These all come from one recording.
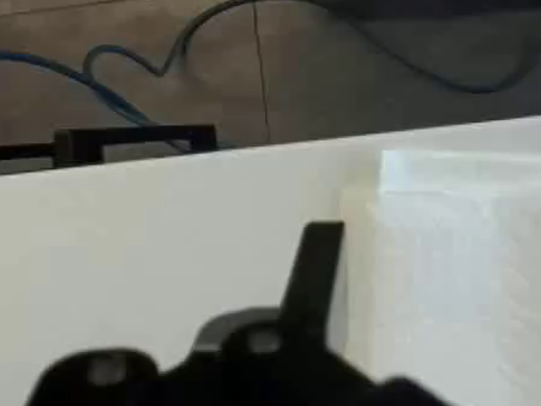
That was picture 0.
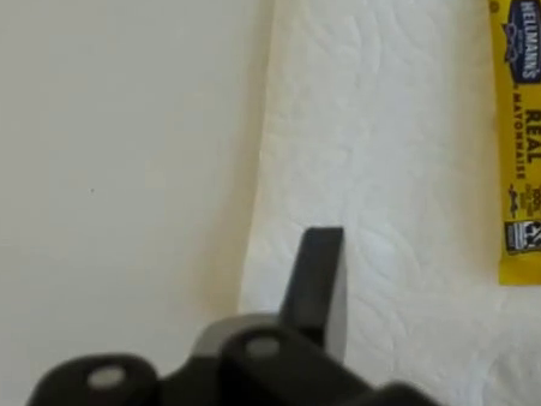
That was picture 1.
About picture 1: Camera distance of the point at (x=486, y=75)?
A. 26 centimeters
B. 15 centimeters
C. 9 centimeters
A
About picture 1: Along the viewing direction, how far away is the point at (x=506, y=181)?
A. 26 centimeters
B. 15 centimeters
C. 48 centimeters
A
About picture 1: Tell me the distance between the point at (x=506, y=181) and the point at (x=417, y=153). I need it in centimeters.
3 centimeters
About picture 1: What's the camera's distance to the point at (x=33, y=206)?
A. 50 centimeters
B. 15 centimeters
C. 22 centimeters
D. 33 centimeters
D
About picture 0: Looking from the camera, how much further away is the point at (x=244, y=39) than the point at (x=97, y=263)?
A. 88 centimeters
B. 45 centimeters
A
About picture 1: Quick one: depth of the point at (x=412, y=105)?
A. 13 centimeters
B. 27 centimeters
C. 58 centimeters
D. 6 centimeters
B
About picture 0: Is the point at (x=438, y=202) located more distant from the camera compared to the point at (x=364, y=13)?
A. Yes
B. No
B
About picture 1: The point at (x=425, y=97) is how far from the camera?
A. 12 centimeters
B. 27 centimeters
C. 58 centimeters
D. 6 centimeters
B
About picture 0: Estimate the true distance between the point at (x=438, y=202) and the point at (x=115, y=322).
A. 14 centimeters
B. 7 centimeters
A
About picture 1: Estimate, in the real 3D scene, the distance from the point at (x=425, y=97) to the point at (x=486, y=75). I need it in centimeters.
2 centimeters
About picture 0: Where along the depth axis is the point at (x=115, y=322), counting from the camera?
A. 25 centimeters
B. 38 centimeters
B
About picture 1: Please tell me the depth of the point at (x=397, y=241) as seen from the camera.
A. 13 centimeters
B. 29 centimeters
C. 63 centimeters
B
